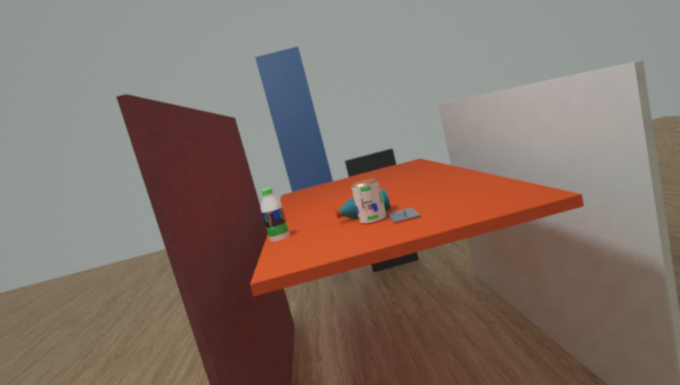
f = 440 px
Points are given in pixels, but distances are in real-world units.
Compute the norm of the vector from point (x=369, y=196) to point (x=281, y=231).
28.3cm
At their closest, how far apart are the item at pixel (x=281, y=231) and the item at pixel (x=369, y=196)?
21.7cm
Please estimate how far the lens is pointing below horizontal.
9 deg
